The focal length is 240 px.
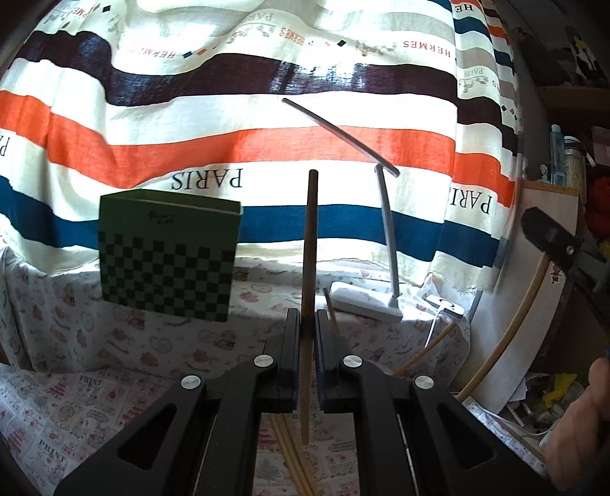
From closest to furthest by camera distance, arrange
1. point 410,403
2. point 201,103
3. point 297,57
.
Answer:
point 410,403 → point 201,103 → point 297,57

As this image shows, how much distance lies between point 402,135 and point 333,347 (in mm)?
362

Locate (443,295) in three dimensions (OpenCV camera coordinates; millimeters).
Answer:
(374, 107, 537)

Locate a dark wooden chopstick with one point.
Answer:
[311,248]

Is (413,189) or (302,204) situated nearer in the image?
(413,189)

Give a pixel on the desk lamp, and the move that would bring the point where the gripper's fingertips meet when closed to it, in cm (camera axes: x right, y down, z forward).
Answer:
(388, 228), offset (13.6, -7.7, 22.6)

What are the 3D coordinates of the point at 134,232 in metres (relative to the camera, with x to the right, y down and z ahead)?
(-0.182, -0.024, 0.205)

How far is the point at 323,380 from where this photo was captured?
0.072m

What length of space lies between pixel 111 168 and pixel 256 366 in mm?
333

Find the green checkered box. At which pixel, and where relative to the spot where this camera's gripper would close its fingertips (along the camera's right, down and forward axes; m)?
[167, 260], offset (-0.148, -0.029, 0.095)

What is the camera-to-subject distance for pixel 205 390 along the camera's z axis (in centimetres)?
6.6

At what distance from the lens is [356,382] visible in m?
0.069

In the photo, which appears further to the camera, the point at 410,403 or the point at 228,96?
the point at 228,96

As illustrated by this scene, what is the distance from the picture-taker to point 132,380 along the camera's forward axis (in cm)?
25.4

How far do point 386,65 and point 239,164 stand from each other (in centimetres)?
32.3

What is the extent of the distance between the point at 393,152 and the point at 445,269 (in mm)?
248

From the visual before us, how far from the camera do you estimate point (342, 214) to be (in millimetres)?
413

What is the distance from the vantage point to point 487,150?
11.63 inches

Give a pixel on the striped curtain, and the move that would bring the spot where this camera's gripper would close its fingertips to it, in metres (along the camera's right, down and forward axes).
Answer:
(266, 152), offset (-0.063, -0.211, 0.243)

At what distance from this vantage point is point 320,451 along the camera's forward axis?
235 mm

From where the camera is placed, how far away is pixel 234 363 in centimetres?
31.4
